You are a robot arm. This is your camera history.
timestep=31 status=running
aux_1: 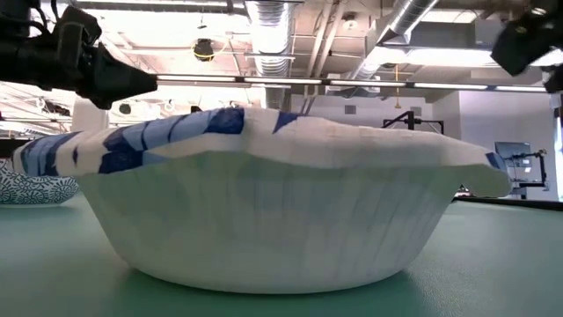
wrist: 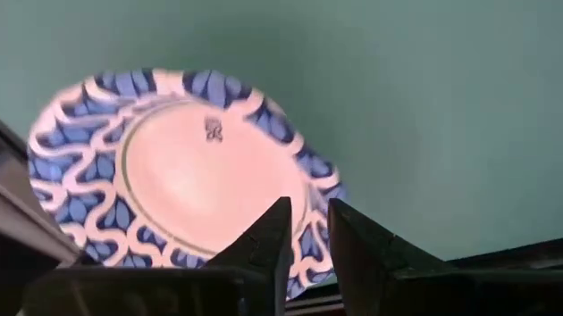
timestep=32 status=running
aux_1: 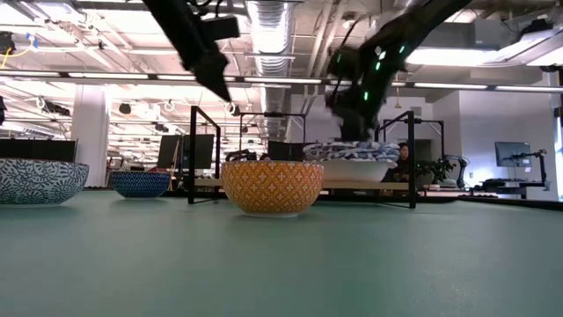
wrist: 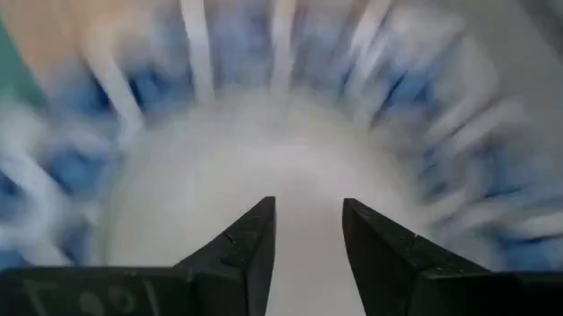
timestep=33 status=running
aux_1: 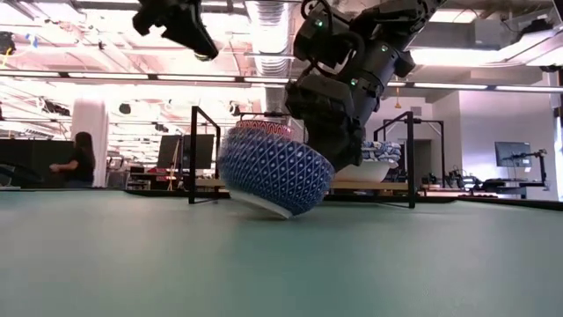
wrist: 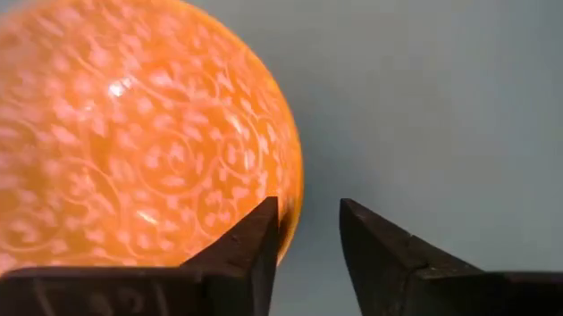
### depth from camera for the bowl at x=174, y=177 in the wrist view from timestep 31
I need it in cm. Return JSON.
{"value_cm": 19.0}

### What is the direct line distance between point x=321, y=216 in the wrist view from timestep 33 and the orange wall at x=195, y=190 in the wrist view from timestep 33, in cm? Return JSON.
{"value_cm": 6.4}

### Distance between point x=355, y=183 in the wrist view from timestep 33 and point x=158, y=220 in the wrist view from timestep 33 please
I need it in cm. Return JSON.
{"value_cm": 9.7}

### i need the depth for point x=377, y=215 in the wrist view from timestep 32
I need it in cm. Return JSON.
{"value_cm": 8.7}

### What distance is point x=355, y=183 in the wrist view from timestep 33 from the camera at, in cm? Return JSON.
{"value_cm": 14.4}

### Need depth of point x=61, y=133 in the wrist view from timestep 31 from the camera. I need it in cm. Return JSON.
{"value_cm": 14.8}

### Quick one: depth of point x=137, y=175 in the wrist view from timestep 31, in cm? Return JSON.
{"value_cm": 18.6}

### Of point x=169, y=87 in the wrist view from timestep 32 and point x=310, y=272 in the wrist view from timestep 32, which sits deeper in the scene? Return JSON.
{"value": "point x=169, y=87 in the wrist view from timestep 32"}

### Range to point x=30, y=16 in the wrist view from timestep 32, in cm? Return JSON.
{"value_cm": 16.8}

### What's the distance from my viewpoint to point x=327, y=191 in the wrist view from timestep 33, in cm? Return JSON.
{"value_cm": 14.8}

